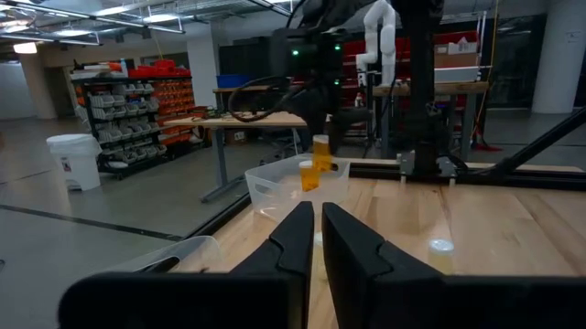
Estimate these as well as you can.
Q1. Where is the white cap @ 440,246 left-right relative to the gripper fingers, and how far? (in centimeters) Use signs: + is right.
A1. 15.8

Q2. How far does the camera sit from the white cap @ 440,246? (in centimeters)
A2. 34.2

Q3. which way in the cam pic up or down so the jaws face the white cap @ 440,246
A3. down

